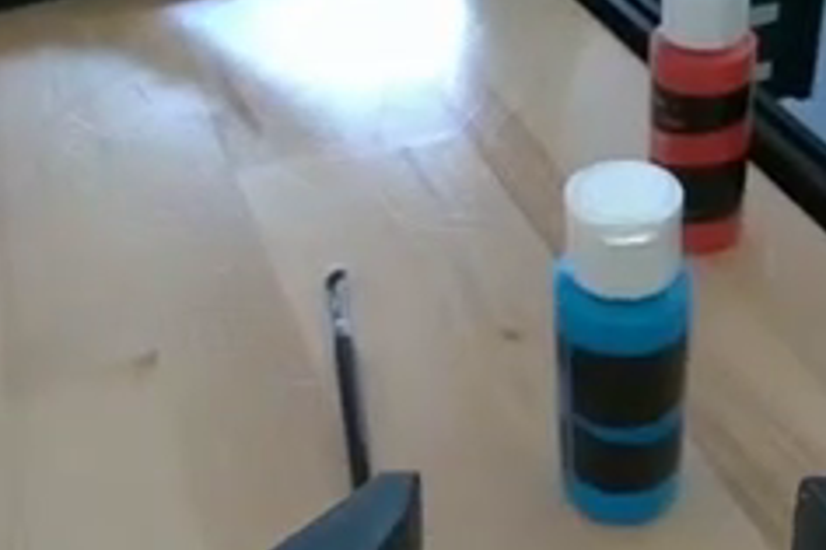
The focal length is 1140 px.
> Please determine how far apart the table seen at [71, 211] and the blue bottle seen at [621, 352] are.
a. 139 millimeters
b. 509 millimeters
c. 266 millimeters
c
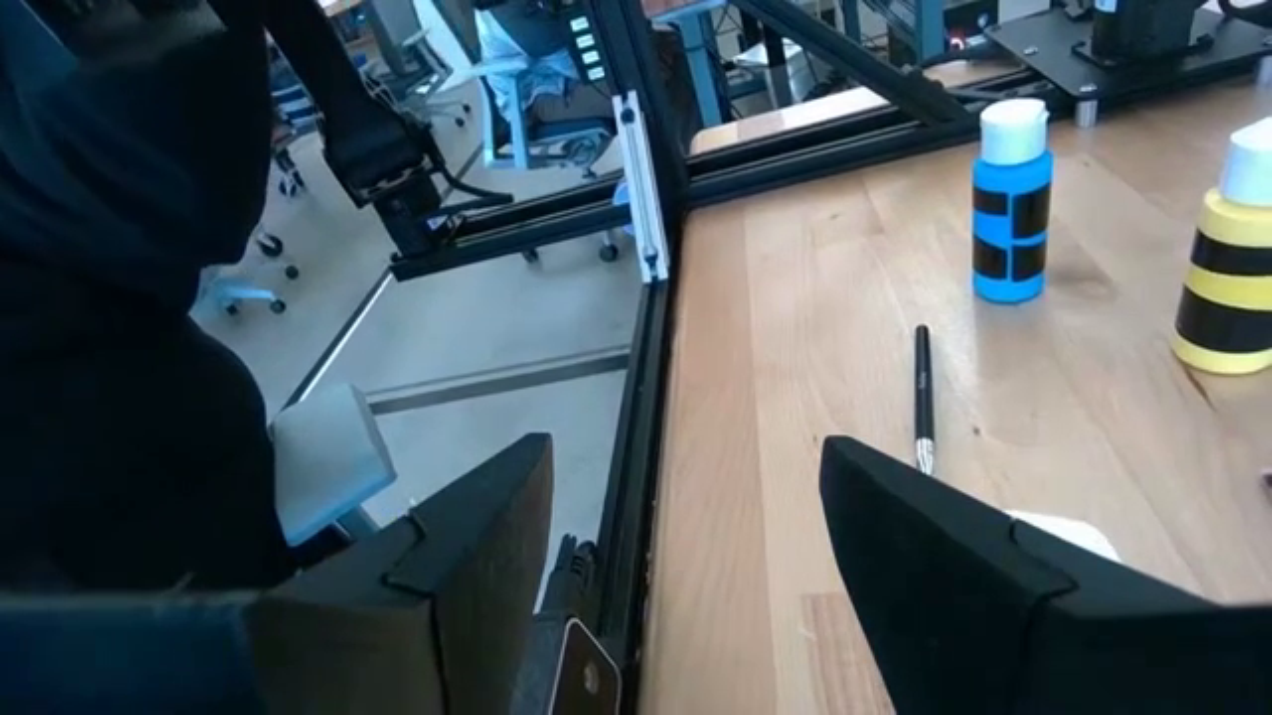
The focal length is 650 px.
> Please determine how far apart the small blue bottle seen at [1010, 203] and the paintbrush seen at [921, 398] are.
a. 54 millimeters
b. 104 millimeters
b
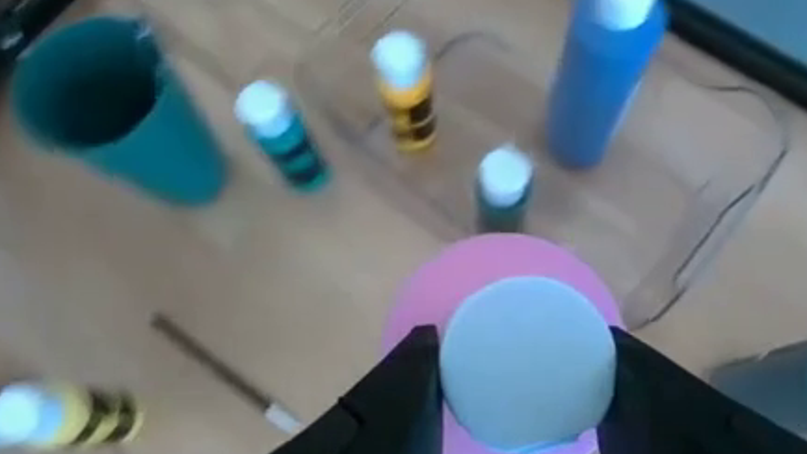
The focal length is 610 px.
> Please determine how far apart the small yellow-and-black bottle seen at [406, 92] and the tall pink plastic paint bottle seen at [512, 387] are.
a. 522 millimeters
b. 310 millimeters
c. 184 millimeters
b
